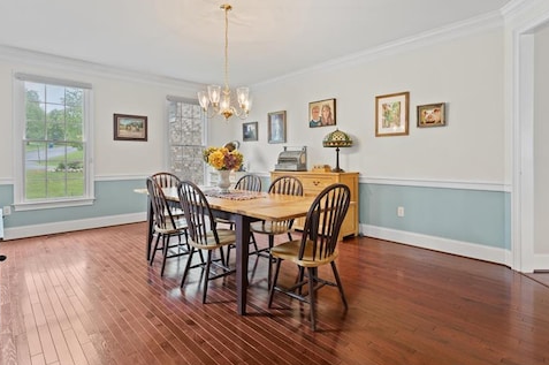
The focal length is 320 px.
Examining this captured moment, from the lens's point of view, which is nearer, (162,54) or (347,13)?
(347,13)

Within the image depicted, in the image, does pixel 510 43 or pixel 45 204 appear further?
pixel 45 204

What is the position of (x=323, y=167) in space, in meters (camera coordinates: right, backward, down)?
(0.74, -4.74, -0.23)

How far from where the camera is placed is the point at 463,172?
11.8 feet

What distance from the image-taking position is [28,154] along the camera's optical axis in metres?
4.72

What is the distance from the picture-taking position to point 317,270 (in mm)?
3088

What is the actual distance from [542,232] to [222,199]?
3.18m

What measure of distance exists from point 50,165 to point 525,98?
242 inches

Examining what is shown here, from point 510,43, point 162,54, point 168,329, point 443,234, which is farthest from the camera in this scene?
point 162,54

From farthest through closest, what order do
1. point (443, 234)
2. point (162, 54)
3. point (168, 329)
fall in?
point (162, 54), point (443, 234), point (168, 329)

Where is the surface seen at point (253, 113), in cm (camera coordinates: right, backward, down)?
(-41, -639, -140)

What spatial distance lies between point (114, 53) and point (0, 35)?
1.22 metres

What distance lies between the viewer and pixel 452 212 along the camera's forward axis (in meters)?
3.72

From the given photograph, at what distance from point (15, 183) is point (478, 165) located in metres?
5.99

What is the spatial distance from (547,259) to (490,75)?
6.46 ft

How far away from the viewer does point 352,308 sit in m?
2.49

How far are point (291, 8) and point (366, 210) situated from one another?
284 centimetres

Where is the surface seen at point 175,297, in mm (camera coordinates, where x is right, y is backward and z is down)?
(-811, -2738, 941)

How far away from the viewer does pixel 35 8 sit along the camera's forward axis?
315cm

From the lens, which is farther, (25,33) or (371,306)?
(25,33)

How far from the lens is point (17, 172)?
4.62 metres

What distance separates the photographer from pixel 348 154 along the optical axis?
4.73m

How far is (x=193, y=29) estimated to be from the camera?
3621mm
